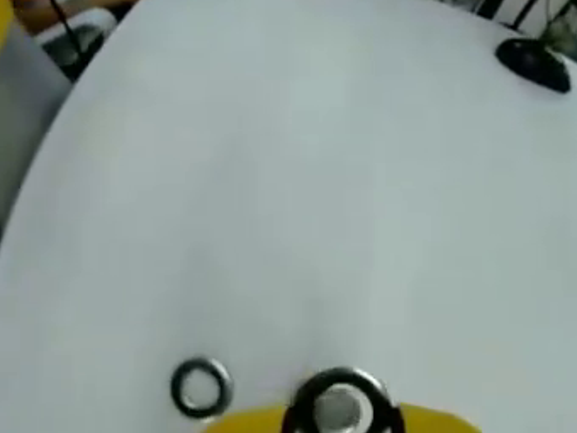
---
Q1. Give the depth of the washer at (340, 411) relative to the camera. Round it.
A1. 4 in

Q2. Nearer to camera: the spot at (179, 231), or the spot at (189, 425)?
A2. The spot at (189, 425)

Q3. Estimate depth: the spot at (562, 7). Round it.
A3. 47 in

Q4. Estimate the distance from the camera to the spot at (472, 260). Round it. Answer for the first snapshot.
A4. 9 in

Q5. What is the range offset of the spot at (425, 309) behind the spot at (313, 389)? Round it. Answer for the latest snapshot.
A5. 4 in

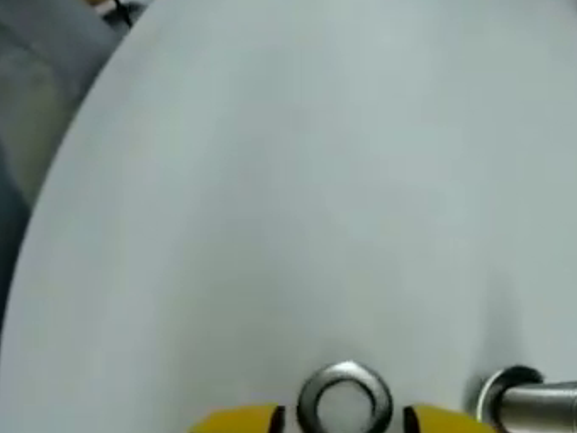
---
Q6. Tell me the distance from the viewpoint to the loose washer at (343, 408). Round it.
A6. 5 in

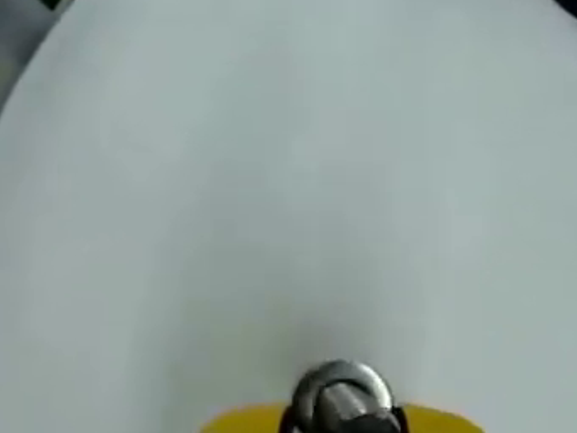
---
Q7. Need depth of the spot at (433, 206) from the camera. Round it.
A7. 6 in

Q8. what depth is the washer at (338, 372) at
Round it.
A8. 5 in

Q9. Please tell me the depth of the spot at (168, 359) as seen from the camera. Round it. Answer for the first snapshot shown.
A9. 7 in

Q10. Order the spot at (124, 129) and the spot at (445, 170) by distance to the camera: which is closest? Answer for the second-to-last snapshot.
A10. The spot at (445, 170)

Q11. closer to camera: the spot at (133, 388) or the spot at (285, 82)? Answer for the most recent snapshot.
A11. The spot at (133, 388)

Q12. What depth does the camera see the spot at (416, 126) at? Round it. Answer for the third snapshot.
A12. 7 in

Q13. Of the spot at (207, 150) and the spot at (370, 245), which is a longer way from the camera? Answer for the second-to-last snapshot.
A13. The spot at (207, 150)

